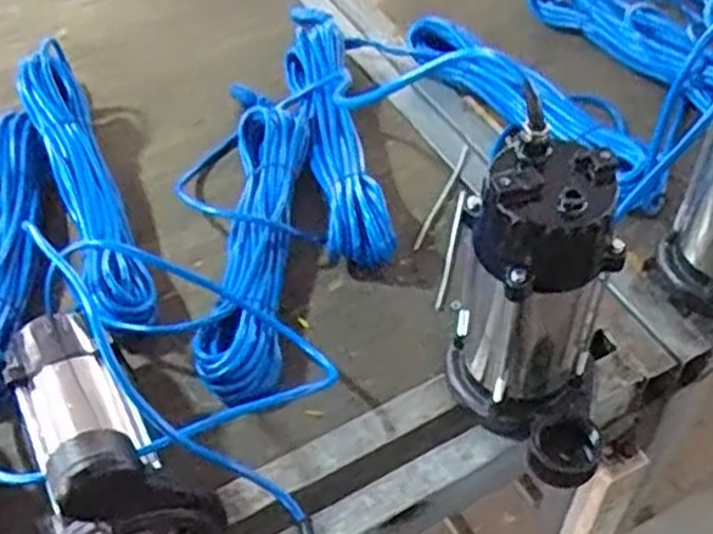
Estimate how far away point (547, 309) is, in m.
0.560
